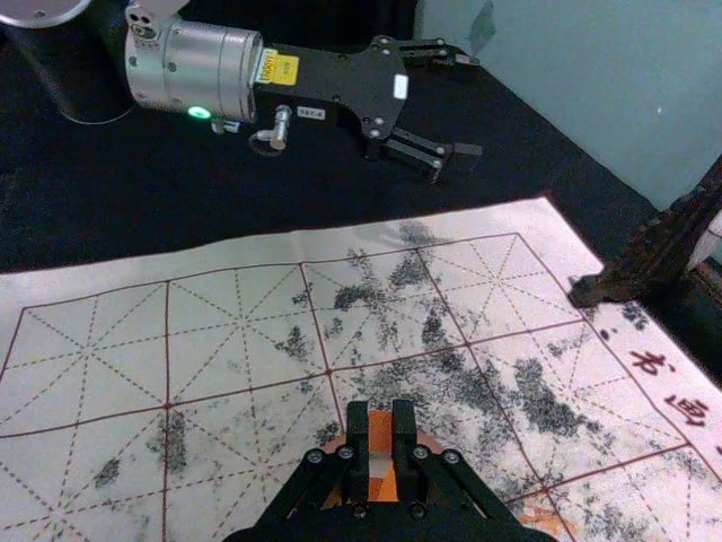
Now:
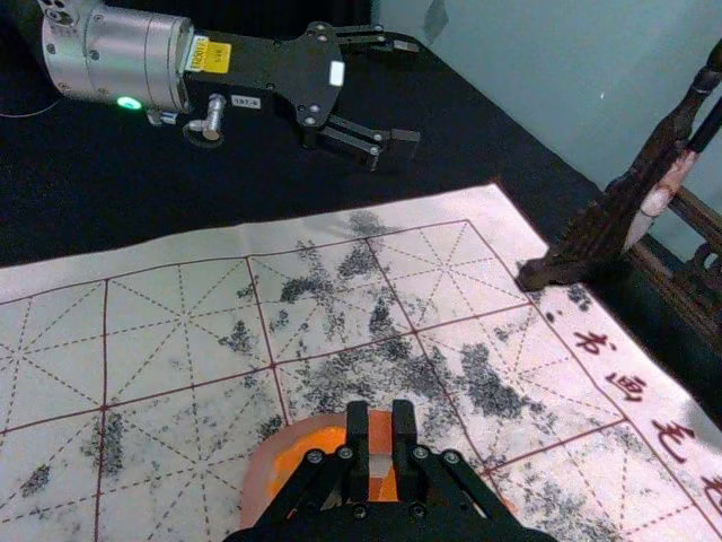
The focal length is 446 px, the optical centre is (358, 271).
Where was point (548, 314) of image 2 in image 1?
[603, 331]
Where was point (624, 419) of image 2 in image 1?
[686, 443]
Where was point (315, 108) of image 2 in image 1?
[379, 121]
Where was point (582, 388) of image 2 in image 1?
[641, 409]
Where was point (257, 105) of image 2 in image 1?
[322, 116]
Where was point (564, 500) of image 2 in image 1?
[626, 524]
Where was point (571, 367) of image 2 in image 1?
[628, 387]
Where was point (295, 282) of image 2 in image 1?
[347, 290]
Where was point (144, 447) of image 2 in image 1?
[207, 447]
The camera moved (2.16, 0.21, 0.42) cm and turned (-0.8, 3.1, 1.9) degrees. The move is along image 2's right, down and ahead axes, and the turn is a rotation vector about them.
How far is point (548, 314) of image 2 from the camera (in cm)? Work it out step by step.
Same point in image 1: (603, 331)
Lens distortion: small
Without the rotation = (603, 331) rotated by (0.8, -3.1, -1.9) degrees = (574, 316)
Disparity in x = 574 - 548 = 26 px
Pixels from centre = 574 - 358 = 216 px
Depth = (focal length * move right - pixels from centre * move ahead) / disparity = (446 * 2.16 - 216 * 0.42) / 26 = (963.36 - 90.72) / 26 = 872.64 / 26 = 33.6 cm
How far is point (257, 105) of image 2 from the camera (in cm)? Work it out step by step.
Same point in image 1: (322, 116)
Lens distortion: small
Without the rotation = (322, 116) rotated by (0.8, -3.1, -1.9) degrees = (292, 110)
Disparity in x = 292 - 257 = 35 px
Pixels from centre = 292 - 358 = -66 px
Depth = (focal length * move right - pixels from centre * move ahead) / disparity = (446 * 2.16 - (-66) * 0.42) / 35 = (963.36 - (-27.72)) / 35 = 991.08 / 35 = 28.3 cm
